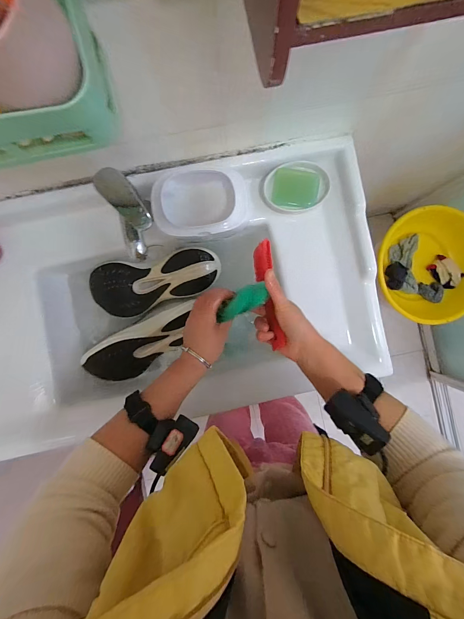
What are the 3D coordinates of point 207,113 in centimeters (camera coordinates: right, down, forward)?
(-3.1, -26.9, 36.0)

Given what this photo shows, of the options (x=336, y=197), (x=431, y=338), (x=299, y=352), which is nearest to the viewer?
(x=299, y=352)

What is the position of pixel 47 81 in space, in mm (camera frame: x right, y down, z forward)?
(-117, -147, 172)

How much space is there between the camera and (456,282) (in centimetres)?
86.4

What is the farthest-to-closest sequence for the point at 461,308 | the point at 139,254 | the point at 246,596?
the point at 461,308, the point at 139,254, the point at 246,596

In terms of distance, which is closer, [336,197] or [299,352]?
[299,352]

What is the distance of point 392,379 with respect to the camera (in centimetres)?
132.5

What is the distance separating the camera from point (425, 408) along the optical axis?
1272 mm

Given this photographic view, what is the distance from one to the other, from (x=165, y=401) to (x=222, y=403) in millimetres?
137

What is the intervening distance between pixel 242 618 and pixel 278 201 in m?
0.52

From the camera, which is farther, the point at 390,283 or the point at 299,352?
the point at 390,283

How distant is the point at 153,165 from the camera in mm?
488

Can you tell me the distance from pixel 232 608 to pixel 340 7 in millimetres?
384

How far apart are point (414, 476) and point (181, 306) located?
44.6 centimetres

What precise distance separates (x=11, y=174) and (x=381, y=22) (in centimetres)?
65.9

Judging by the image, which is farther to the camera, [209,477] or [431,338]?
[431,338]

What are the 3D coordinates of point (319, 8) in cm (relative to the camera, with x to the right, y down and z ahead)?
(5.1, -17.3, 14.4)

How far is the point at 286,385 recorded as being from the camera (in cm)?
51.7

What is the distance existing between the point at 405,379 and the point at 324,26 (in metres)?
1.46

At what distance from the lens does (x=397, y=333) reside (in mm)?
1281

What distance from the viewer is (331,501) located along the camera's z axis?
19.6 cm

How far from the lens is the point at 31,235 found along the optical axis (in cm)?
54.2

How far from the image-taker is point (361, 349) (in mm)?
514
